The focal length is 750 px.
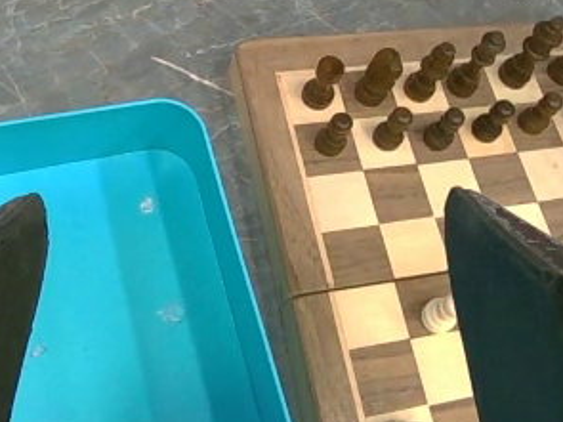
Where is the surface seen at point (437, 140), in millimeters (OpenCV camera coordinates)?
(83, -38, 398)

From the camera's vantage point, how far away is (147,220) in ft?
1.24

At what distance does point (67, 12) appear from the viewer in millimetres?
414

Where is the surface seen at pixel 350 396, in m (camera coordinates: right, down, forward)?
(0.030, 0.081, 0.345)

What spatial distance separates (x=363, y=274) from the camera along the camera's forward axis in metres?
0.37

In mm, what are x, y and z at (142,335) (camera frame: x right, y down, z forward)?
(-65, 57, 357)

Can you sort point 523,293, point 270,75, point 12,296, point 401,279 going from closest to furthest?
point 523,293
point 12,296
point 401,279
point 270,75

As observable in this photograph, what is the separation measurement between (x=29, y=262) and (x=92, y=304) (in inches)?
8.86

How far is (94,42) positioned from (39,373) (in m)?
0.18

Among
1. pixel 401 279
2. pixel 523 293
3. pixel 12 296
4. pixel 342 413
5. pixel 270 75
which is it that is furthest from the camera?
pixel 270 75

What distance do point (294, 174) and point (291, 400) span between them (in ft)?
0.35

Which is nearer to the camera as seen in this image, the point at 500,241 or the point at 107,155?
the point at 500,241

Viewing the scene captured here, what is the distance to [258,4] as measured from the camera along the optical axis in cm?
44.4

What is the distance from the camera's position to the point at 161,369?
1.161ft

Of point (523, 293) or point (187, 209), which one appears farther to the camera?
point (187, 209)

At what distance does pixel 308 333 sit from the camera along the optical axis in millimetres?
351

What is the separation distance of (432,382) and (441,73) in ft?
0.51

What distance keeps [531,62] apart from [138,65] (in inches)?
8.62

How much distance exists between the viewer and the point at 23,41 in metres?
0.40

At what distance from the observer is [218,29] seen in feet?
1.42

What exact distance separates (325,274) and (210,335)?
0.201ft

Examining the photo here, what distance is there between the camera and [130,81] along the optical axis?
1.334ft

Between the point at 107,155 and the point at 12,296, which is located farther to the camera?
the point at 107,155
